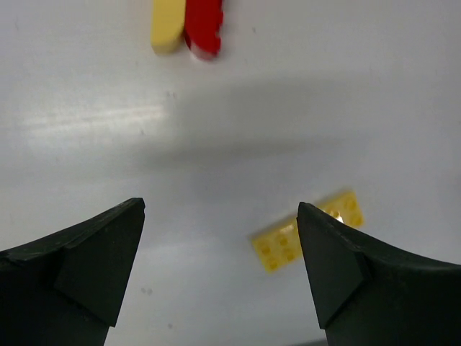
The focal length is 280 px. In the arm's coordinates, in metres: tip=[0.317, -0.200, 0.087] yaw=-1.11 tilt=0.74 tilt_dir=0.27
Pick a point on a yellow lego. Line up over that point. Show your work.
Yellow lego: at (277, 245)
Spot straight below the gripper: (206, 181)
Error right in the picture ≈ 0.058 m
Error up in the picture ≈ -0.054 m
Picture right, in the arm's axes = (cos(yaw), sin(yaw)) = (cos(-1.11), sin(-1.11)) = (0.445, -0.896)
Picture up, in the arm's axes = (-sin(yaw), cos(yaw)) = (0.896, 0.445)
Move = error right × picture right + error up × picture up = 0.058 × (0.445, -0.896) + (-0.054) × (0.896, 0.445) = (-0.023, -0.076) m
Target = tip + move = (0.317, -0.200) + (-0.023, -0.076) = (0.294, -0.276) m
Distance to move = √((-0.023)² + (-0.076)²) = 0.079 m
Lined up before the move (within 0.02 m)? 0.079 ≥ 0.02, so no
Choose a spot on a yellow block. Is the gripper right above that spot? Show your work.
Yellow block: at (168, 17)
Spot straight below the gripper: (206, 181)
Error right in the picture ≈ -0.026 m
Error up in the picture ≈ 0.108 m
Picture right, in the arm's axes = (cos(yaw), sin(yaw)) = (cos(-1.11), sin(-1.11)) = (0.445, -0.896)
Picture up, in the arm's axes = (-sin(yaw), cos(yaw)) = (0.896, 0.445)
Move = error right × picture right + error up × picture up = -0.026 × (0.445, -0.896) + 0.108 × (0.896, 0.445) = (0.085, 0.071) m
Target = tip + move = (0.317, -0.200) + (0.085, 0.071) = (0.402, -0.129) m
Distance to move = √(0.085² + 0.071²) = 0.111 m
Lined up (within 0.02 m)? 0.111 ≥ 0.02, so no
